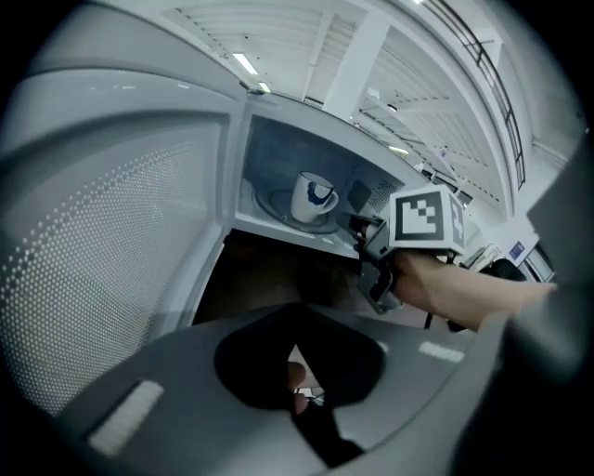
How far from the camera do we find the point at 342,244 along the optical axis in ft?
0.956

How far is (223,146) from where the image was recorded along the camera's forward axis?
12.7cm

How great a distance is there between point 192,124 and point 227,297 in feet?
0.641

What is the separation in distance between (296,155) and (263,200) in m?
0.198

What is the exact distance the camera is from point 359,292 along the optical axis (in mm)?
267

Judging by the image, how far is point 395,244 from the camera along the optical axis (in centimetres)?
13.3

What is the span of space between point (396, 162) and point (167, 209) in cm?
28.8

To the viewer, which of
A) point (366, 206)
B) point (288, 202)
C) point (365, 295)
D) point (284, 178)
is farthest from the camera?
point (284, 178)

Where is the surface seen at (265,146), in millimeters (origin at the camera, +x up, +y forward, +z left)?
(268, 364, 83)

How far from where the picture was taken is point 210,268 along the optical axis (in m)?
0.177

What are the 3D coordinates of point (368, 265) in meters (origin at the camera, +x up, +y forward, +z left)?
(-0.041, 0.191, -0.108)

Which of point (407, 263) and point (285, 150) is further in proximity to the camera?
point (285, 150)

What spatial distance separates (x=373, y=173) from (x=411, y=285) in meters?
0.268

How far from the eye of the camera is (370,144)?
0.163m

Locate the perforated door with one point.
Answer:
(103, 251)

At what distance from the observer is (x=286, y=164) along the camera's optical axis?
15.98 inches

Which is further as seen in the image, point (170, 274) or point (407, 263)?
point (407, 263)

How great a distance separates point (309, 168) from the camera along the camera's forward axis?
0.417 m
